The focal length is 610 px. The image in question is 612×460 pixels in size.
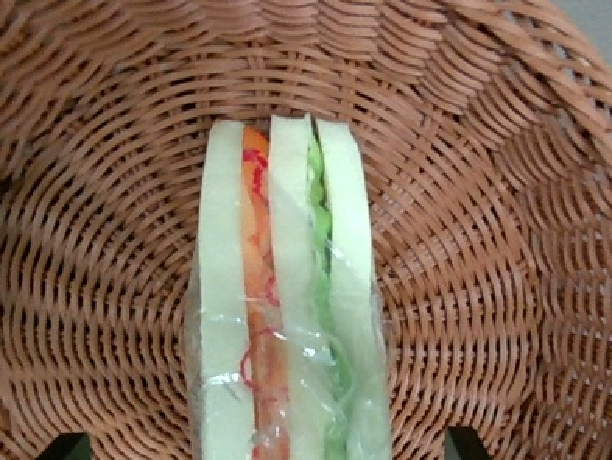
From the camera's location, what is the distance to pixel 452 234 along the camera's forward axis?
0.219m

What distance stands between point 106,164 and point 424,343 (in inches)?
5.29

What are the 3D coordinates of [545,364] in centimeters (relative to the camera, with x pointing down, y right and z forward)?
(5.3, 9.5, 23.2)

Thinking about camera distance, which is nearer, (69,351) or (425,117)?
(425,117)

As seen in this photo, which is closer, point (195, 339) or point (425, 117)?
point (195, 339)

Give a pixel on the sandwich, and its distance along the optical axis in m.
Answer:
[296,368], 0.156 m

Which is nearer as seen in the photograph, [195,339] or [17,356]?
[195,339]

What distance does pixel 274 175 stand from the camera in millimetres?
181

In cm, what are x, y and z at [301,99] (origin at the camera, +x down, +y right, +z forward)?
(-4.6, -0.1, 21.4)

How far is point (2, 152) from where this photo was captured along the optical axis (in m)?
0.220

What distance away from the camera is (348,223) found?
17.8 cm

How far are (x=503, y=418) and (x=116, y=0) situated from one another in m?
0.208

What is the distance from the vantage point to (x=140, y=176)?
0.222 meters

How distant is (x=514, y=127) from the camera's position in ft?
0.646

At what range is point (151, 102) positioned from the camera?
0.217 m

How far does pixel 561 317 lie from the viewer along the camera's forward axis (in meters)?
0.222

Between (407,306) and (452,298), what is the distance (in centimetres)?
1.7
